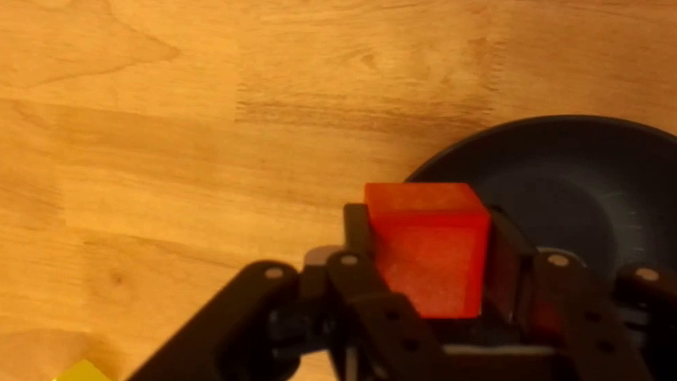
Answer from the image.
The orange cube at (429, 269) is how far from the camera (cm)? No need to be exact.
15 centimeters
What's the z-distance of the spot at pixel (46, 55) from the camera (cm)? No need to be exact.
29 centimeters
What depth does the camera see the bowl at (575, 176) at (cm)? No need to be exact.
25 centimeters
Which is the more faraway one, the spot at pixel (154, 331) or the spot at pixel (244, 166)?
the spot at pixel (154, 331)
